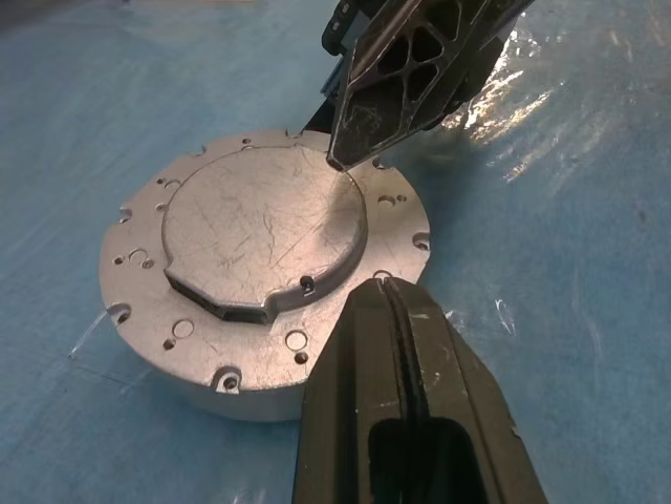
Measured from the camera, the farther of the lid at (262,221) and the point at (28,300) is the point at (28,300).
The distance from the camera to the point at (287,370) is 11.2 cm.
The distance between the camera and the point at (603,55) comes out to 25.2 cm.
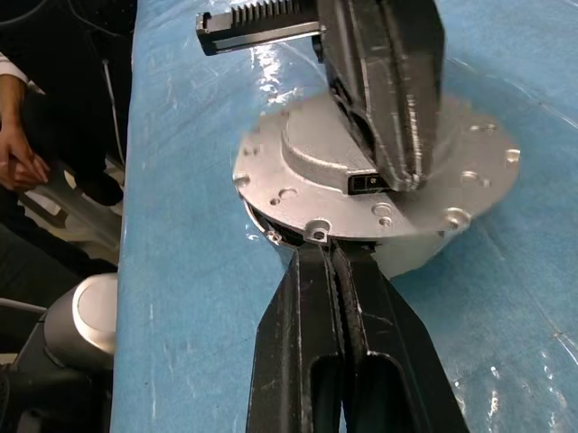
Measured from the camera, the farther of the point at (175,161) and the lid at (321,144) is the point at (175,161).
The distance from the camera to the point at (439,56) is 8.9 cm.
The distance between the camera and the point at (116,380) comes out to 16.8 cm.
